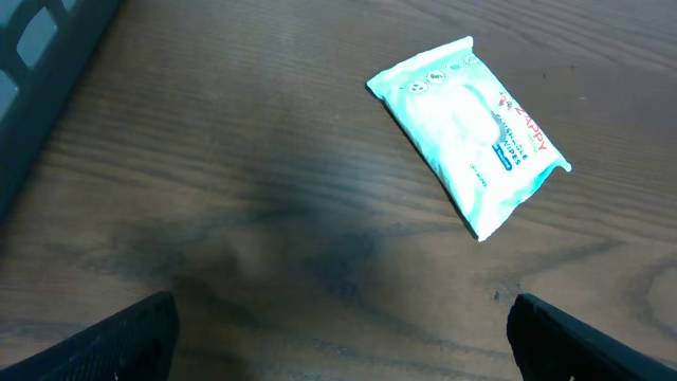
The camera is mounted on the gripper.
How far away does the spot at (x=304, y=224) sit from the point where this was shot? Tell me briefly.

Looks like 0.196 meters.

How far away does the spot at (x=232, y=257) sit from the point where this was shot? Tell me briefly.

Looks like 0.180 meters.

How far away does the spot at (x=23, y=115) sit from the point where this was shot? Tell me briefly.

Looks like 0.161 meters.

